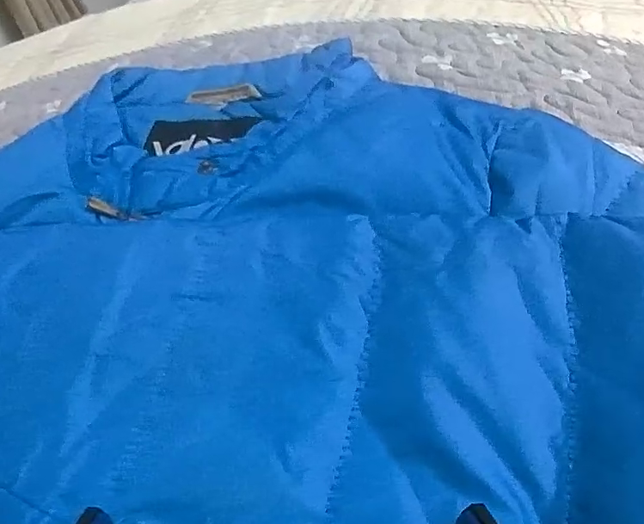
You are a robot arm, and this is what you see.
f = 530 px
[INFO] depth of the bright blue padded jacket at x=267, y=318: 6.8 inches
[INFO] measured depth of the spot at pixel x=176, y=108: 11.9 inches
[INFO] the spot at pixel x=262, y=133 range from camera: 10.2 inches
